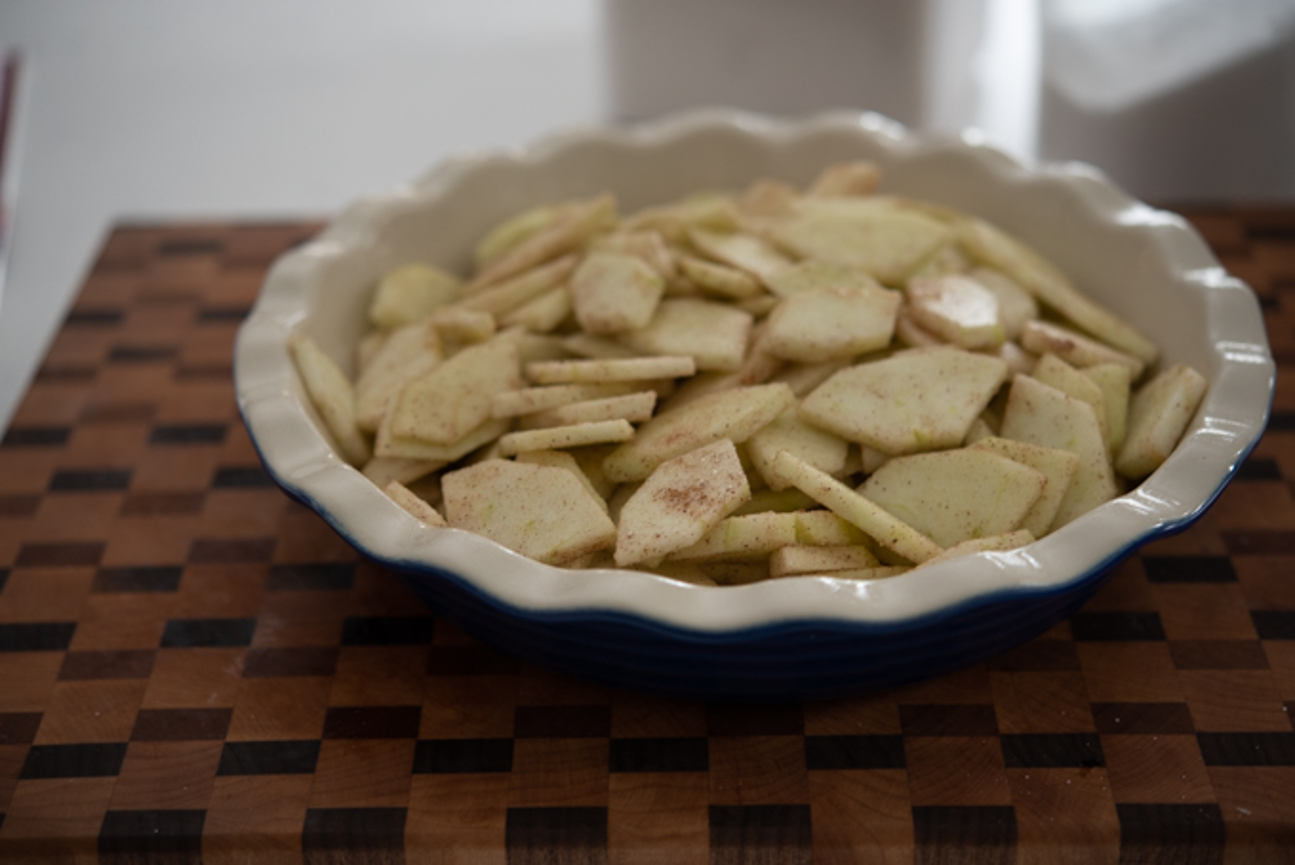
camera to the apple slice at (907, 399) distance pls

496 millimetres

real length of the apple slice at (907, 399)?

54 millimetres

